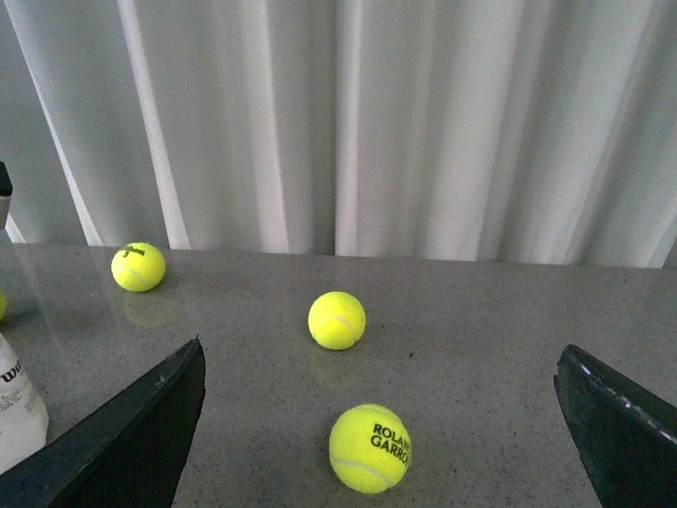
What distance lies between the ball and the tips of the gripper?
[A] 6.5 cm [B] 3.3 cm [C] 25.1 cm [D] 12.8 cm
[C]
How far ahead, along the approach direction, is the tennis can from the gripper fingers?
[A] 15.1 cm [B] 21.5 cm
[A]
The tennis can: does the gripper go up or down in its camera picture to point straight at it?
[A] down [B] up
[A]
